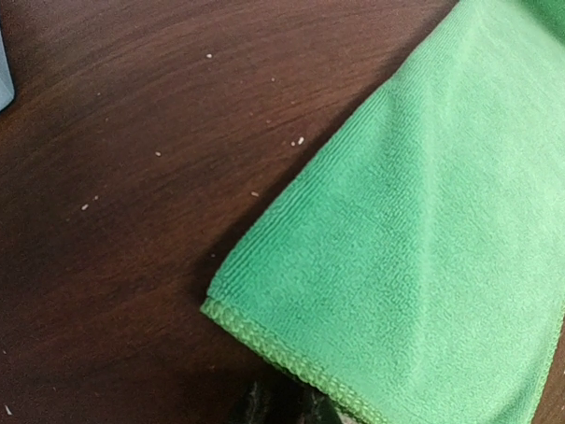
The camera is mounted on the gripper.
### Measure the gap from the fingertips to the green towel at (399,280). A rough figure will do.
Roughly 6 cm.

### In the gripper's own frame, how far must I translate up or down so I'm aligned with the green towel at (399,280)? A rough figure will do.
Up 3 cm.

